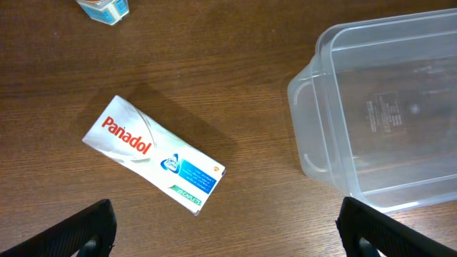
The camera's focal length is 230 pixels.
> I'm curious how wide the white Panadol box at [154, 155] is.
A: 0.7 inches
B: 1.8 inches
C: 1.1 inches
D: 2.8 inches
B
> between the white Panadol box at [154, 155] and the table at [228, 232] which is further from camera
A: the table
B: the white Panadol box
A
